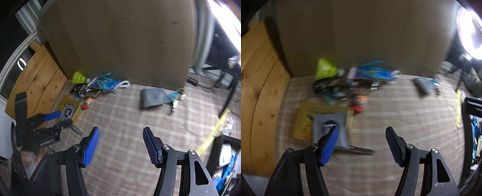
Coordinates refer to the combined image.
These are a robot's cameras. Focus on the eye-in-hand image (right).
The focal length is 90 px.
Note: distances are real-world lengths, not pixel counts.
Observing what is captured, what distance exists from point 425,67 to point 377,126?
0.253 metres

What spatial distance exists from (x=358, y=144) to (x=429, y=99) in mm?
253

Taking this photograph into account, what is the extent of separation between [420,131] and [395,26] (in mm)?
263

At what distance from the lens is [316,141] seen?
151 mm

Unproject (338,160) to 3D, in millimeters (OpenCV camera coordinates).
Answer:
(-49, 124, 165)

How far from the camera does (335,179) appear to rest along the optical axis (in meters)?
0.145

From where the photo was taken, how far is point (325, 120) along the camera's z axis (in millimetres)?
171

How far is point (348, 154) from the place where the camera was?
173mm

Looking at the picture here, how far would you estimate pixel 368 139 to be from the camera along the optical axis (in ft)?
0.619

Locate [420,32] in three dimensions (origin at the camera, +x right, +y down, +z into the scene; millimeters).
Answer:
(145, -170, 146)

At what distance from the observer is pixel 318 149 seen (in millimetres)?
73

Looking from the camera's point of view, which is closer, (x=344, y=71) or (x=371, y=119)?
(x=371, y=119)

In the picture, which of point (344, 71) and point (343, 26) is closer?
point (343, 26)

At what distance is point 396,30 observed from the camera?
157mm

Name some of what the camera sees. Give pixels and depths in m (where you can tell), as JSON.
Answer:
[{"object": "grey packet", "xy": [330, 120], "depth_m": 0.171}, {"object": "ring light", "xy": [470, 30]}]

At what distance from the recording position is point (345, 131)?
0.550 ft
